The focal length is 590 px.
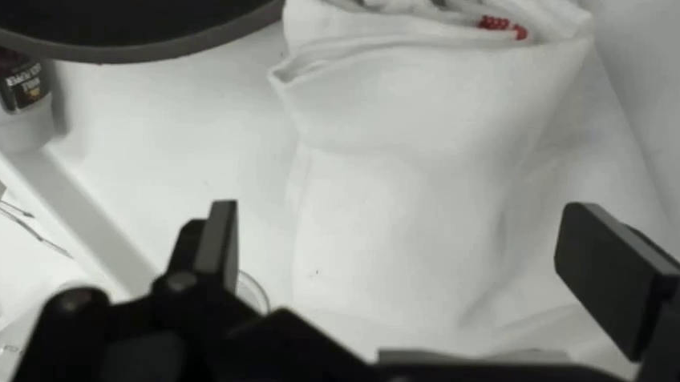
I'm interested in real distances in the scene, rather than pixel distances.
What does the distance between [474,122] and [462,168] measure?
0.020 metres

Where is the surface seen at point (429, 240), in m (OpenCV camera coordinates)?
(0.033, 0.019, 0.230)

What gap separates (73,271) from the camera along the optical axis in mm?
344

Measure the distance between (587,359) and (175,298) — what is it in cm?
22.6

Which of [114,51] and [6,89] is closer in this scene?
[114,51]

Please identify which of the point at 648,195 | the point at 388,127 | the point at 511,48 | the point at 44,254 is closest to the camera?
the point at 511,48

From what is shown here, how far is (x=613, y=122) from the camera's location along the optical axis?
0.228 meters

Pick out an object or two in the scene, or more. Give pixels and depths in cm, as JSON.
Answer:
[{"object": "white towel", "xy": [405, 178], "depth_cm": 21.9}]

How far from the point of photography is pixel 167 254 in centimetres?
32.0

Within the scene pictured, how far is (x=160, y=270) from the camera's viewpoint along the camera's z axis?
0.326 meters

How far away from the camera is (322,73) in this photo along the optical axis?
0.639 feet

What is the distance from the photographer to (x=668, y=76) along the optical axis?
0.746 feet

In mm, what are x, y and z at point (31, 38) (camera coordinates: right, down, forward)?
(-116, -57, 209)

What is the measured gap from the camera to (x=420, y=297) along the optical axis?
0.800ft

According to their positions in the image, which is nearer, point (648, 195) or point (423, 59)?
point (423, 59)

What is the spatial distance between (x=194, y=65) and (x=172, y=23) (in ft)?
0.186

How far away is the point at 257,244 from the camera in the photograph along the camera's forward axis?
303 millimetres

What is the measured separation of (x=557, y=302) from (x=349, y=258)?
0.102 metres
